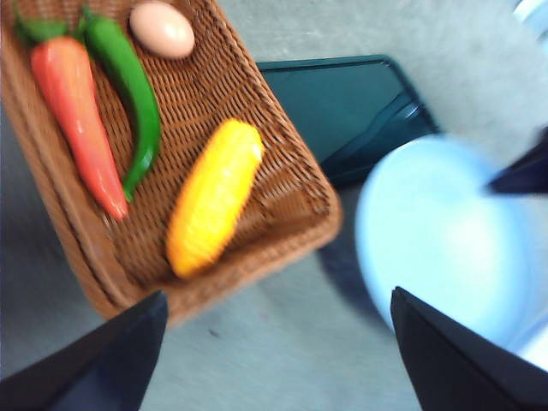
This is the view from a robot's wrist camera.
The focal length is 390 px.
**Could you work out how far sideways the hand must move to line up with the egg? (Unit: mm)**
My estimate is 105 millimeters to the left.

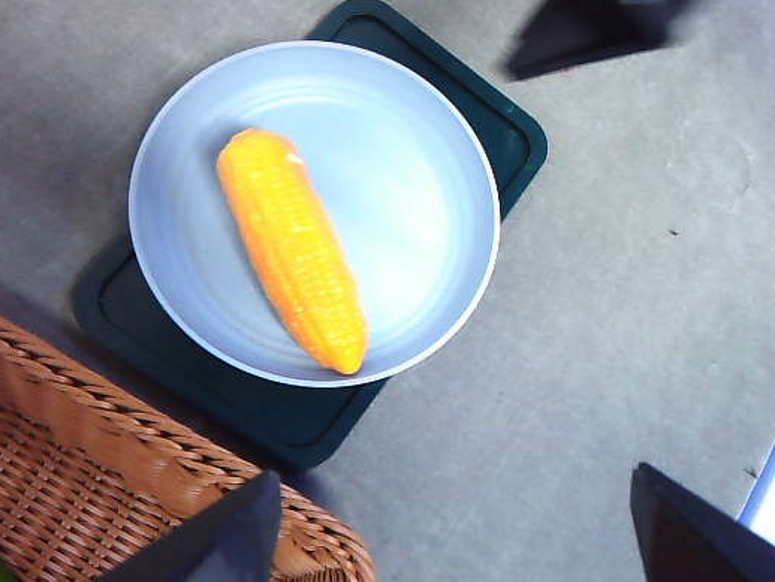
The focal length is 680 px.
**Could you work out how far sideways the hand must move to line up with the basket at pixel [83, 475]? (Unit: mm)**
My estimate is 190 millimeters to the left.

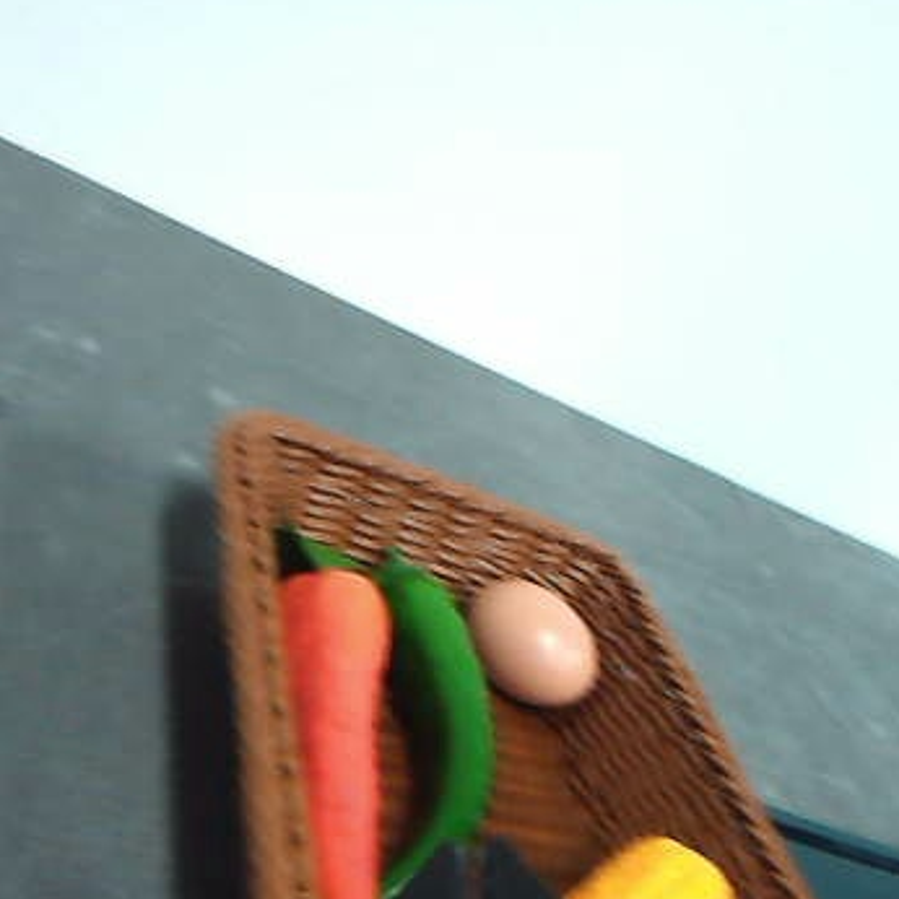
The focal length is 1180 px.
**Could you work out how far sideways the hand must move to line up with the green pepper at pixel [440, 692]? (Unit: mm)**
My estimate is 13 millimeters to the left.

